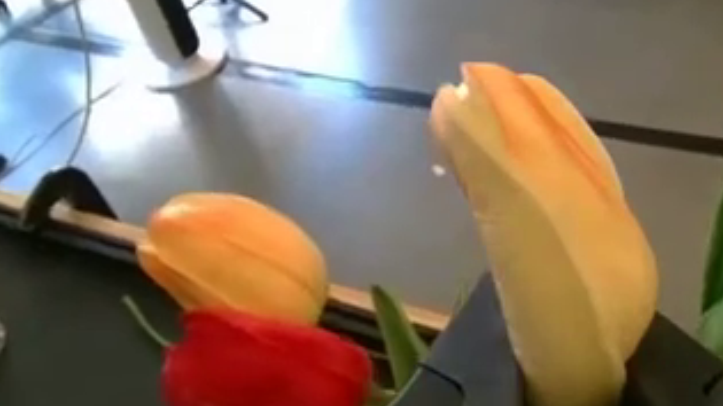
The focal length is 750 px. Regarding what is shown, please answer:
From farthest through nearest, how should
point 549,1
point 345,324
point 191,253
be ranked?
point 549,1 → point 345,324 → point 191,253

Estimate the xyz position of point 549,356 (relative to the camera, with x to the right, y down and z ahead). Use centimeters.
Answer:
(2.0, 1.6, 7.6)

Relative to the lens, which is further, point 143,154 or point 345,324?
point 143,154

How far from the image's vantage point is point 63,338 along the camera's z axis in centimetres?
61.6

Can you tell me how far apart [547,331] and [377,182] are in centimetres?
196.3

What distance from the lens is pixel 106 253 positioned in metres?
0.661

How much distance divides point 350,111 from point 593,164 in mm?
2246

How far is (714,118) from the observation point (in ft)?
6.203

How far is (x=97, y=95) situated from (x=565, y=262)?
282.7 cm

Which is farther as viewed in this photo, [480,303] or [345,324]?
[345,324]

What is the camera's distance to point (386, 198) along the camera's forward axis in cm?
198.4

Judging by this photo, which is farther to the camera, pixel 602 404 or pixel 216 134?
pixel 216 134

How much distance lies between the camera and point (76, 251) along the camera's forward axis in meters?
0.685

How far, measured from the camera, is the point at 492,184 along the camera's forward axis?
0.276ft

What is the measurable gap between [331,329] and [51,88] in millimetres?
2564

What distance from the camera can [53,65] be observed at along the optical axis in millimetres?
2962

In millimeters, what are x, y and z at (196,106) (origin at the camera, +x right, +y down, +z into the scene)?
(-514, -313, 2533)

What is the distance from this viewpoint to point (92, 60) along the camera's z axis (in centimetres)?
293.2

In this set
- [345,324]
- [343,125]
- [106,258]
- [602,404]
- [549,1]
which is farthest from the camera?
[549,1]

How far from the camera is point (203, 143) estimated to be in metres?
2.366

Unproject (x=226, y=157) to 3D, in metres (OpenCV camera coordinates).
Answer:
(-0.380, -0.136, 2.287)

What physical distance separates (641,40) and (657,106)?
361 mm

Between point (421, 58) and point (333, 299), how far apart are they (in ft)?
6.523
